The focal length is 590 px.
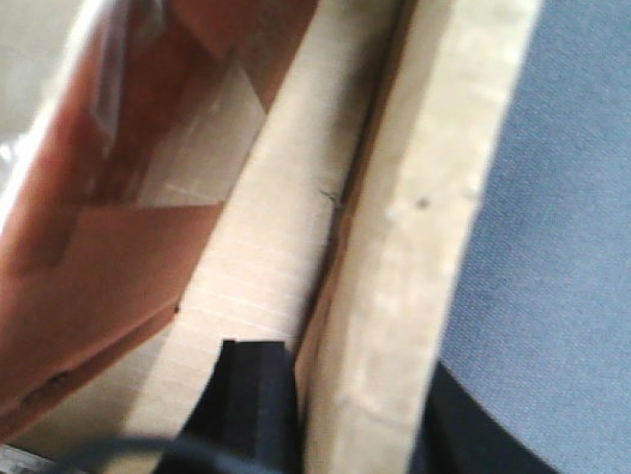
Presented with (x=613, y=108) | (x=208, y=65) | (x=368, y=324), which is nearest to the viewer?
(x=368, y=324)

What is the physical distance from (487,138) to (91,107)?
2.72 inches

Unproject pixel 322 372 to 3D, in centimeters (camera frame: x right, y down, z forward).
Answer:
(0.1, 1.9, 8.2)

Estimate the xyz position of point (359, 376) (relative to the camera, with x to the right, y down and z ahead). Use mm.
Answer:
(5, 15, 65)

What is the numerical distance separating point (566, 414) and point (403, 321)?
0.228 meters

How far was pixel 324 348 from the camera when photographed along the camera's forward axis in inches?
3.45

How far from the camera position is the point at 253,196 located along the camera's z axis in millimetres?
258

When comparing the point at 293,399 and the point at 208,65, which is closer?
the point at 293,399

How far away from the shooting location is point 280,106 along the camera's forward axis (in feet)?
0.846

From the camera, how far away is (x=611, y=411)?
25.7 cm

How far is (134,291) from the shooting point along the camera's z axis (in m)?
0.177

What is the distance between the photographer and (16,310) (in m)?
0.110

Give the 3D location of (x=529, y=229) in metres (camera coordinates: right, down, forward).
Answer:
(0.093, -0.003, 0.257)

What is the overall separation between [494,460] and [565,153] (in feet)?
0.690

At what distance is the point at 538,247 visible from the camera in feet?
0.843

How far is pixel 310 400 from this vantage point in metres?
0.088

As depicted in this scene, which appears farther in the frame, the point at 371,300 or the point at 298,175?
the point at 298,175

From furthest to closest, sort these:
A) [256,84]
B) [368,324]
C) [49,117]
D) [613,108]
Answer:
[613,108], [256,84], [49,117], [368,324]

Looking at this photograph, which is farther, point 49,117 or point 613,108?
point 613,108

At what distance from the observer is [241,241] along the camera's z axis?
0.847 feet

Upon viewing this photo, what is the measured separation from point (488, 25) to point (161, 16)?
0.237 ft

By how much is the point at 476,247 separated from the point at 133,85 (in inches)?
7.21
